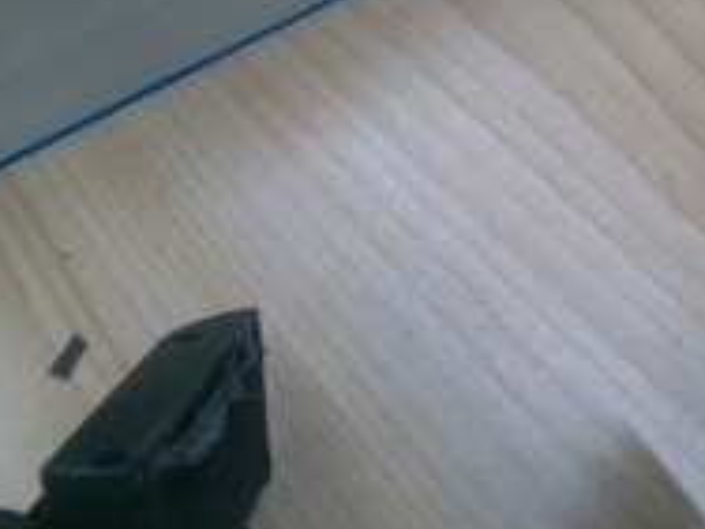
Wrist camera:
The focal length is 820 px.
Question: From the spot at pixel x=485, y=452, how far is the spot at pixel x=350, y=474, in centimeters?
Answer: 1.9 cm.

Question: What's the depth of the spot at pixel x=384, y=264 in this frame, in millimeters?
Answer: 121 mm.

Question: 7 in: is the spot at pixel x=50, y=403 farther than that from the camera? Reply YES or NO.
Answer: NO.

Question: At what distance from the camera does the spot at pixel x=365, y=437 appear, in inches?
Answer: 4.3 in.

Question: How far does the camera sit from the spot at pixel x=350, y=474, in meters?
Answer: 0.107 m.

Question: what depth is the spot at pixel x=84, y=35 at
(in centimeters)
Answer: 11.5 cm.

